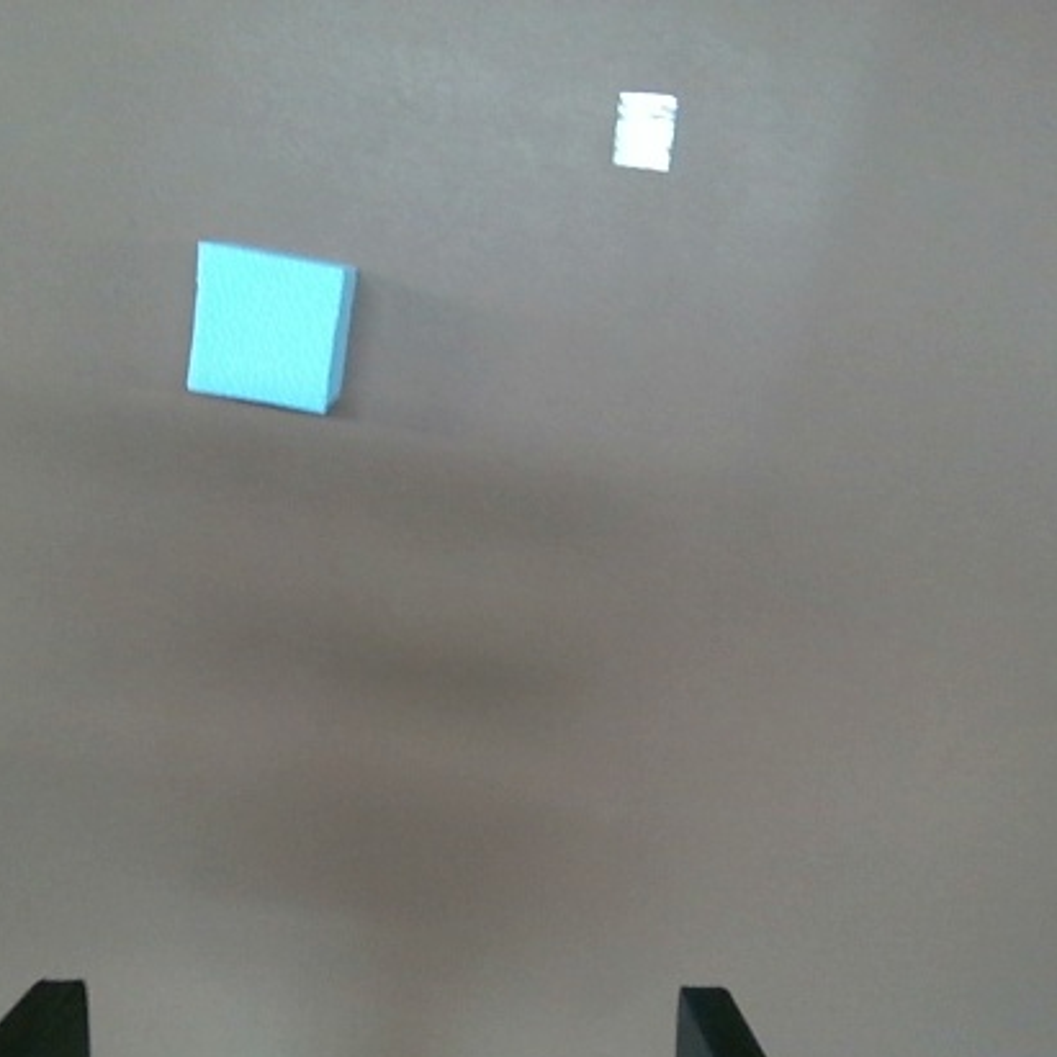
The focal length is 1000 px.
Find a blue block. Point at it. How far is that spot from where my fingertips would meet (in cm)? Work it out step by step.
Where the fingertips would meet: at (387, 1005), depth ≈ 16.4 cm
Blue block: at (271, 327), depth ≈ 41.5 cm
Forward = object depth − fingertip depth = 41.5 − 16.4 = 25.1 cm
Right of the fingertips ≈ -6.4 cm
Down from the fingertips ≈ -18.7 cm
Total distance = √(forward² + right² + down²) = √(25.1² + (-6.4)² + (-18.7)²) = 31.9 cm
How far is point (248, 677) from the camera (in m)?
0.538
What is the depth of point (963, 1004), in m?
0.620
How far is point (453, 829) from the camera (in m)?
0.573
